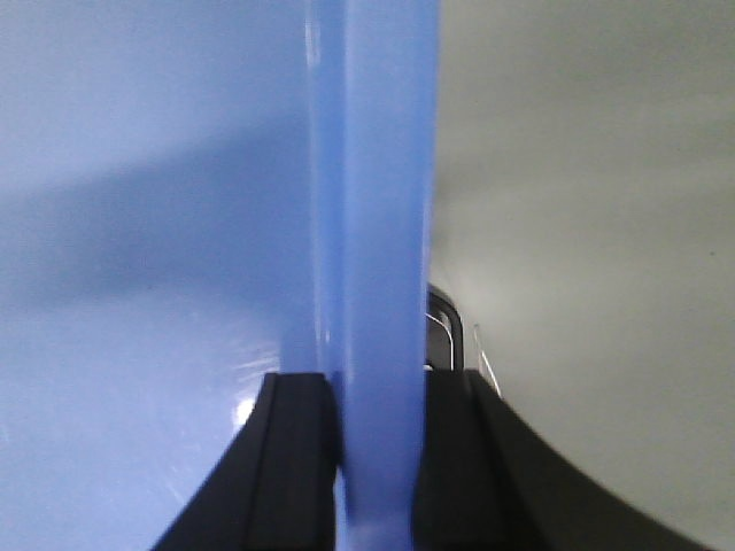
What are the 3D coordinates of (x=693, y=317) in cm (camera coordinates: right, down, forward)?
(55.6, 10.4, 97.5)

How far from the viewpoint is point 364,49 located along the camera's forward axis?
0.086 m

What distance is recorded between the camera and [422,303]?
0.308 ft

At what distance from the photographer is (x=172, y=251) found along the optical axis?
16.0cm

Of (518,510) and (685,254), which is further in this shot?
(685,254)

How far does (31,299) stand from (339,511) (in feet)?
0.371

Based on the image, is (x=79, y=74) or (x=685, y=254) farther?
(x=685, y=254)

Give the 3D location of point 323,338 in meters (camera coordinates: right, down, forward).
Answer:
(-0.013, 0.024, 0.168)

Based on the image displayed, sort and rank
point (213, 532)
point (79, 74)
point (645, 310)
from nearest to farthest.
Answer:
point (213, 532) < point (79, 74) < point (645, 310)

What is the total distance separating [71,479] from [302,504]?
13.8 cm

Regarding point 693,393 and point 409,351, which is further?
point 693,393

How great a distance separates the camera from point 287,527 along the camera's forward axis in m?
0.070

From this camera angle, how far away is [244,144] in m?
0.154

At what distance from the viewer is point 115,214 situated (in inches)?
6.22

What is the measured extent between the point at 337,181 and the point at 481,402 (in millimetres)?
74

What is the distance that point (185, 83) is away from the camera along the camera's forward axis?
15.2 cm

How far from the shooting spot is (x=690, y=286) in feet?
3.200

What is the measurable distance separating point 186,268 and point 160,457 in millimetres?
61

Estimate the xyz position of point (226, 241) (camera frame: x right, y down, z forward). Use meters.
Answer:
(-0.039, -0.004, 0.160)

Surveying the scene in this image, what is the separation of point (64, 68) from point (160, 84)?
0.090 feet

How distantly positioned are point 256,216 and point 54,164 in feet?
0.183

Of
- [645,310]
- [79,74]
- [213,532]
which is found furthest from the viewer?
[645,310]

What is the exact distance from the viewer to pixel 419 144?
3.52 inches
